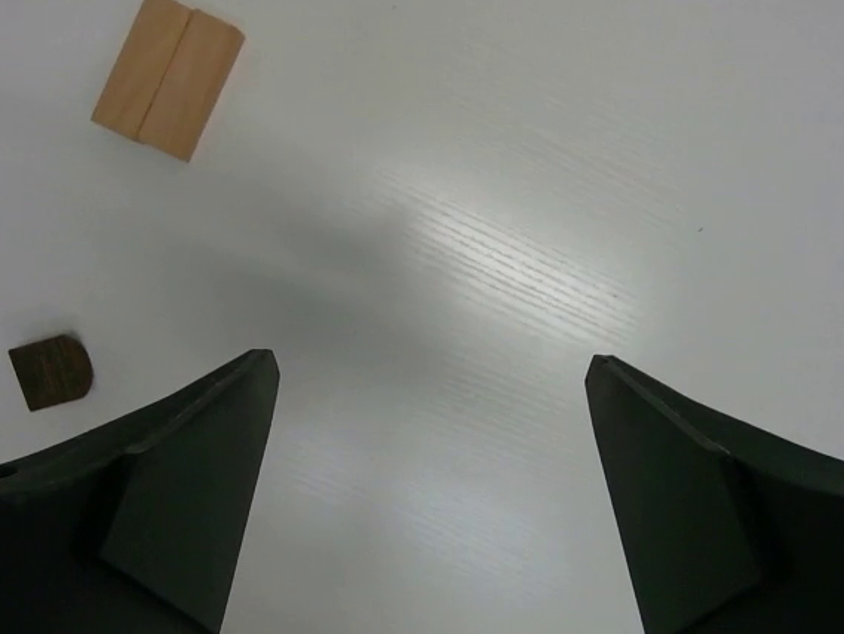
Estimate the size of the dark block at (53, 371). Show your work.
True size ≈ 3.4 cm
Edges: (45, 341), (63, 403)
Size in the image = √((63 − 45)² + (403 − 341)²) = 65 px
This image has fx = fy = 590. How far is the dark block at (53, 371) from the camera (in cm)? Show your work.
Distance = focal length × true size ÷ size in the image = 590 × 3.4 ÷ 65 = 30.9 cm
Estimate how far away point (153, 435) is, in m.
0.089
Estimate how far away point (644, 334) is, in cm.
34.3
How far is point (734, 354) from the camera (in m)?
0.348
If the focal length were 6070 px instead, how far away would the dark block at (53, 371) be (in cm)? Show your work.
Distance = focal length × true size ÷ size in the image = 6070 × 3.4 ÷ 65 = 317.5 cm
